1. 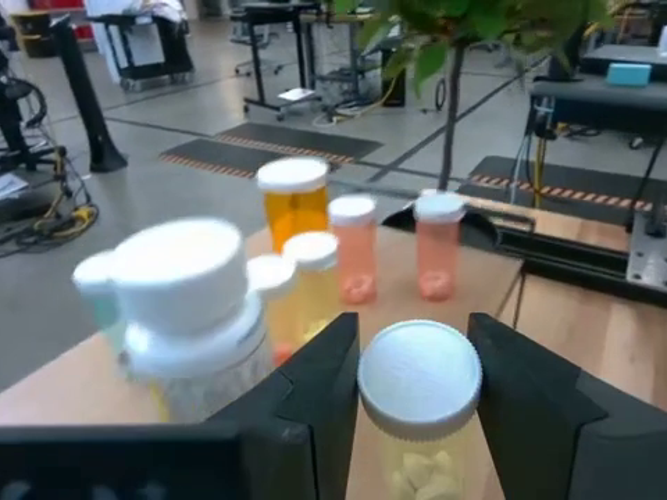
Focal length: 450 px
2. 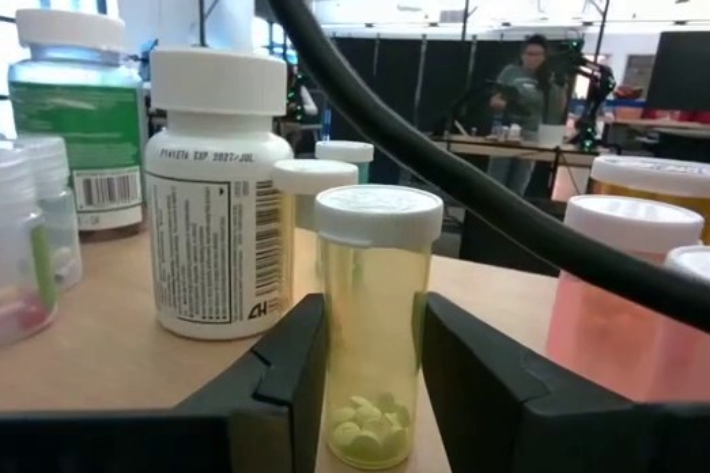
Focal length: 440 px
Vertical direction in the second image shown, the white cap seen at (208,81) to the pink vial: down.
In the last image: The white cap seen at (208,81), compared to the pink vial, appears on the left side in the image.
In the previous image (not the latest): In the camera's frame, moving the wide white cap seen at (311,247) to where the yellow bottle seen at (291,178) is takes 21 mm left, 43 mm up and 61 mm forward.
